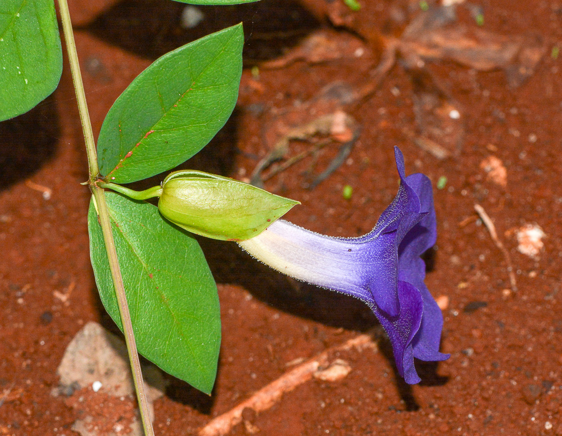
How far away from the viewer does the fallen plant debris located at (309, 132) sit? Tell me briefly.
Maybe 20.5 cm.
Which one is more distant from the lens: the green leaf located at (160, 290) or pixel (121, 365)? Tell me briefly.
Probably pixel (121, 365).
Camera-to-pixel (498, 335) range? Tell me briefly.
Around 18.6 cm.
How far off is pixel (412, 145) from whoever took this picture? Tell me briefly.
Depth: 20.6 cm.
